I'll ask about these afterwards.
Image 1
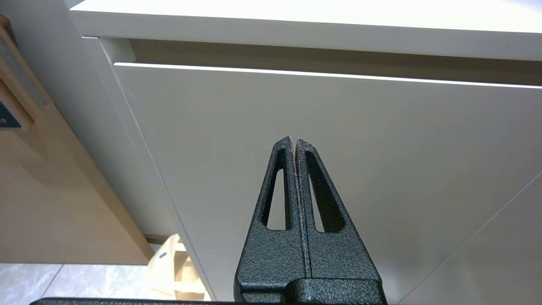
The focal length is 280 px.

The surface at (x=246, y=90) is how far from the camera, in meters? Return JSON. {"estimate_m": 0.202}
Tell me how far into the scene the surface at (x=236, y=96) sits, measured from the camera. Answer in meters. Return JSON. {"estimate_m": 0.205}
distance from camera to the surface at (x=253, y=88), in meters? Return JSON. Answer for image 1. {"estimate_m": 0.201}
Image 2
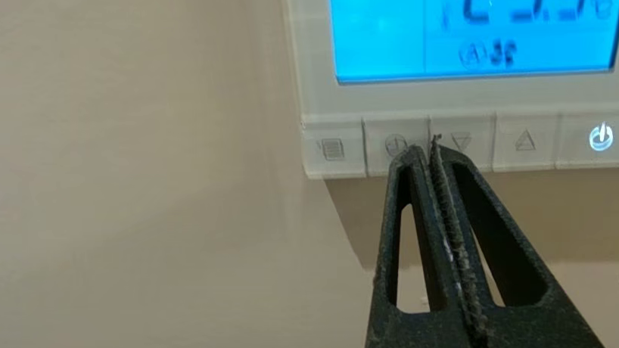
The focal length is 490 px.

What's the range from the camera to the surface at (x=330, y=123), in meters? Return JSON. {"estimate_m": 0.115}
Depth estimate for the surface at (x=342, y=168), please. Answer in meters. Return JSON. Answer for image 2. {"estimate_m": 0.119}
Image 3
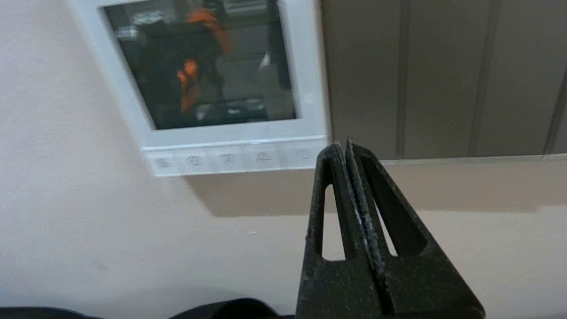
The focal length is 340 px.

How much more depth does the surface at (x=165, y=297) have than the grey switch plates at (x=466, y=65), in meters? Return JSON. {"estimate_m": 0.136}
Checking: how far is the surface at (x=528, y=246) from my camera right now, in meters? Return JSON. {"estimate_m": 0.175}
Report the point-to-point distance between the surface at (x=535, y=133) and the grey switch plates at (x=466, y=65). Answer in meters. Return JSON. {"estimate_m": 0.039}
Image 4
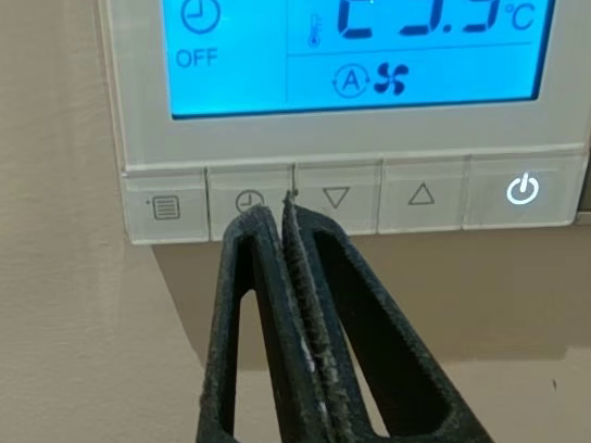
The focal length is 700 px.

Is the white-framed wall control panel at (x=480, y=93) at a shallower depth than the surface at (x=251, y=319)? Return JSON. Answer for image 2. {"estimate": true}
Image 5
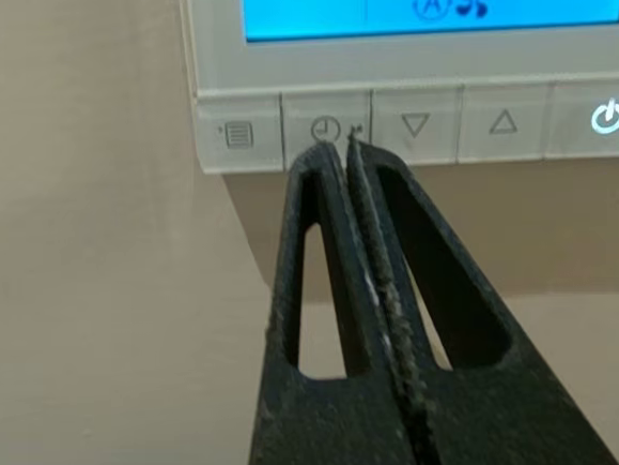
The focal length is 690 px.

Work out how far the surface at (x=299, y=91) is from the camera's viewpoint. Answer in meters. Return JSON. {"estimate_m": 0.117}
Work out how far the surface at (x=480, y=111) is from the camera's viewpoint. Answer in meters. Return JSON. {"estimate_m": 0.120}
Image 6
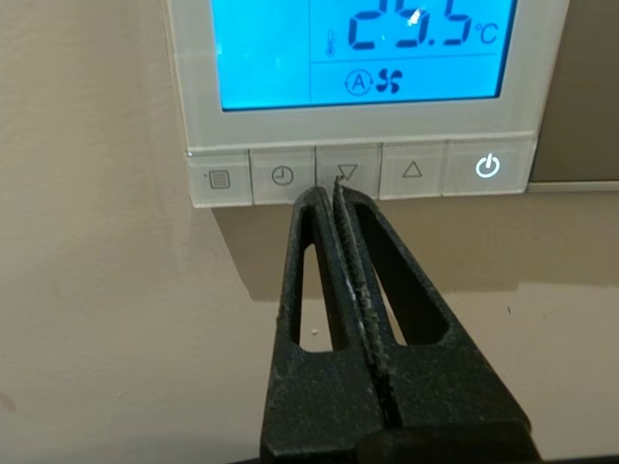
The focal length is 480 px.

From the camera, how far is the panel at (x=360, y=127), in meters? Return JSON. {"estimate_m": 0.111}
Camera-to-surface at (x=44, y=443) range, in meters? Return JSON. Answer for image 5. {"estimate_m": 0.182}
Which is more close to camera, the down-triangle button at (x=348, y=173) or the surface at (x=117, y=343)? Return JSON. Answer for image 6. {"estimate": "down-triangle button at (x=348, y=173)"}
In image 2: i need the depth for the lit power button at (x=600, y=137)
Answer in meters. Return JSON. {"estimate_m": 0.108}
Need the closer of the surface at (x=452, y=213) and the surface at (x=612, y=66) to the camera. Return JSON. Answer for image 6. {"estimate": "surface at (x=612, y=66)"}
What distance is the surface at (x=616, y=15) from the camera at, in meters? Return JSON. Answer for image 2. {"estimate_m": 0.096}
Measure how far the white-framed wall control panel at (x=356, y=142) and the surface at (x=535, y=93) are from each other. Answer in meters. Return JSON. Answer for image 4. {"estimate_m": 0.030}
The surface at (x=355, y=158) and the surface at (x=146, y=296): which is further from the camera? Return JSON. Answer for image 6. {"estimate": "surface at (x=146, y=296)"}
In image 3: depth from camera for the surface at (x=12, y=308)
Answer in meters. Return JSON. {"estimate_m": 0.272}
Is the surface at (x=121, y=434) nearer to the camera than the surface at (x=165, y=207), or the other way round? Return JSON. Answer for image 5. {"estimate": "surface at (x=165, y=207)"}
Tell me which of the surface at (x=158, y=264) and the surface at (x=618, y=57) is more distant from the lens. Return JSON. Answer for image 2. {"estimate": "surface at (x=158, y=264)"}
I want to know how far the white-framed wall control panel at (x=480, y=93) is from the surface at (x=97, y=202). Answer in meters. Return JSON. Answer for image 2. {"estimate_m": 0.114}
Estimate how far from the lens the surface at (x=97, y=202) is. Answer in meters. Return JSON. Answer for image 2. {"estimate_m": 0.152}
